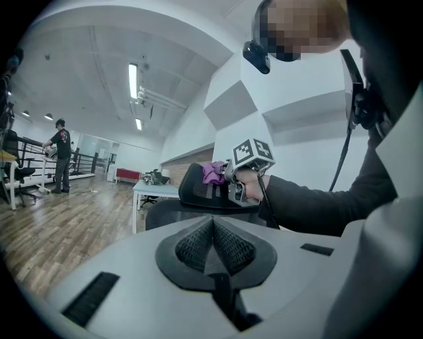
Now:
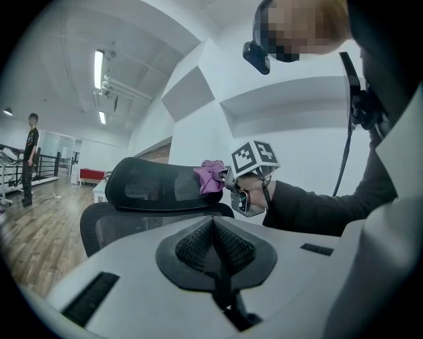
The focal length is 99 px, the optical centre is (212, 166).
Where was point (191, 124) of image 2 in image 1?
[235, 133]
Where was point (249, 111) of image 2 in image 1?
[289, 120]
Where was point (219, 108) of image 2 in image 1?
[261, 119]
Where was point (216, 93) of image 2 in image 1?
[258, 105]
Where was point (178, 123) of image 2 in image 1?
[220, 131]
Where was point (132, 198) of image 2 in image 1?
[199, 198]
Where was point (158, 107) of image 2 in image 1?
[193, 115]
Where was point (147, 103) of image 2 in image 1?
[181, 111]
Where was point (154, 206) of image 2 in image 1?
[214, 206]
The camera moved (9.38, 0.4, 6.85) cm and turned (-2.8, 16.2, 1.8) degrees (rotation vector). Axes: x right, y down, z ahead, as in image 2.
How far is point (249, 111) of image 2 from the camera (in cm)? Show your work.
In image 1: (289, 120)
Lens distortion: too large to triangulate
Depth by eye: about 54.4 cm
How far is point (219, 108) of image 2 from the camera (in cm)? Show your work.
In image 1: (261, 119)
Lens distortion: too large to triangulate
Depth by eye: about 50.5 cm
